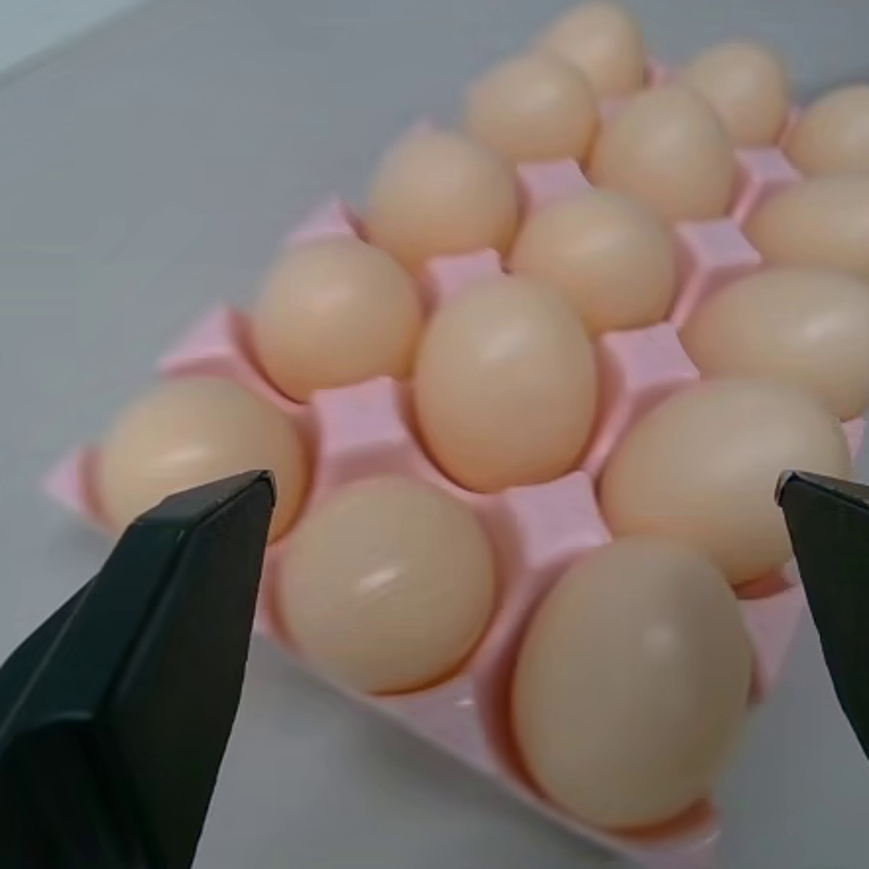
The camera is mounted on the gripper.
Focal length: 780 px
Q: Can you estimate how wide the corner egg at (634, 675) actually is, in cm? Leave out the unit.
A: 3.5
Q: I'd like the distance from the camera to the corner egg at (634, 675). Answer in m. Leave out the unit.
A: 0.114
